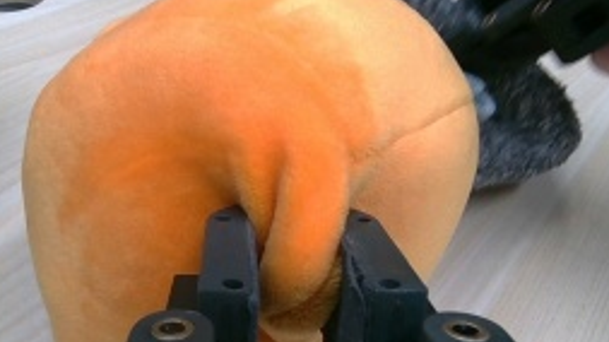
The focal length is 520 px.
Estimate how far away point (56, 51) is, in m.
0.290
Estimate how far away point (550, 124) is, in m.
0.204
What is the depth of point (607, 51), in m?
0.152
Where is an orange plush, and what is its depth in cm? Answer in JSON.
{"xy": [270, 97], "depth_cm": 9.2}
